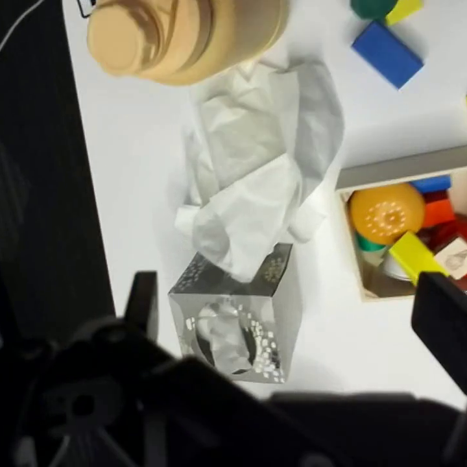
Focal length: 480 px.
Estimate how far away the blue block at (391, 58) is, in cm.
43.7
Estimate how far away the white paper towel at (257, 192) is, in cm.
46.9
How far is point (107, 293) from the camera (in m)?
1.741
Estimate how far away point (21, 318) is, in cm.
196.5
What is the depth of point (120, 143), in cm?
59.4
